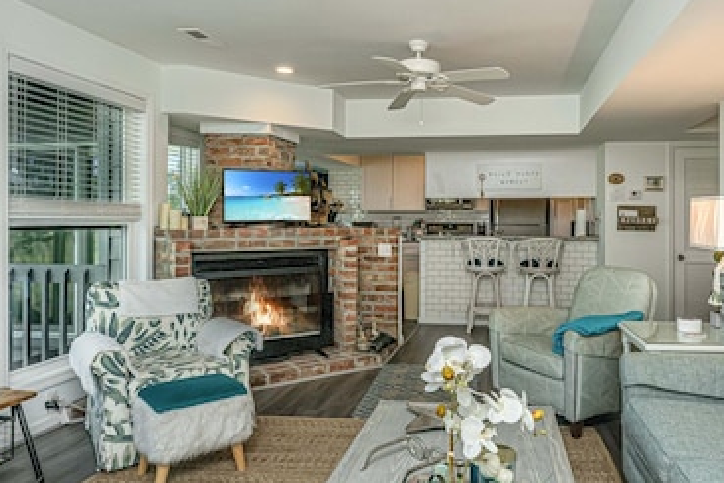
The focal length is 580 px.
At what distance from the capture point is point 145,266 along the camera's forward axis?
14.2 feet

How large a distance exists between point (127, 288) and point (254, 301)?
141 cm

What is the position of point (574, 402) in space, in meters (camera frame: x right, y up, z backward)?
(1.16, -0.87, -3.13)

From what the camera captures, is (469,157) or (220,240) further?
(469,157)

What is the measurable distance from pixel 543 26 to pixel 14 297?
3.42 meters

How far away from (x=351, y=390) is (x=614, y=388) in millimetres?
1757

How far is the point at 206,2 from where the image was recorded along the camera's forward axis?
316cm

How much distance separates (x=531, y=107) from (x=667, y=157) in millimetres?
1723

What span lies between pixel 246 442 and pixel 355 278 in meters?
2.15

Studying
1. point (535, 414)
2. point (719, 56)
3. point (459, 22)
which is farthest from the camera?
point (459, 22)

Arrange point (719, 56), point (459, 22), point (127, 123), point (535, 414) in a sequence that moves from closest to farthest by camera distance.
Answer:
point (535, 414)
point (719, 56)
point (459, 22)
point (127, 123)

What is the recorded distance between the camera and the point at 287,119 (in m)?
4.90

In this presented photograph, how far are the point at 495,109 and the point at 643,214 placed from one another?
1993mm

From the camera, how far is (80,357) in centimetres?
302

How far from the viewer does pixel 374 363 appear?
4.74 m

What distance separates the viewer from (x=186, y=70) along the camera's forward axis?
14.7 ft

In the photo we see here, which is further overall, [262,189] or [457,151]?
[457,151]

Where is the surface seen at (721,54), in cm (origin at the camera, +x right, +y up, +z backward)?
(171, 89, -266)

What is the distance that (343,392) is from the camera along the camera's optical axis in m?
4.09

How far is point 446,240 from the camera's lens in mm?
6637

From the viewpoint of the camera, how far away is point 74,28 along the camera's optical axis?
360 cm

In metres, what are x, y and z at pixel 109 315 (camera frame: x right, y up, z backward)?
(-1.38, -0.40, -3.30)

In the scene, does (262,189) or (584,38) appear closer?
(584,38)
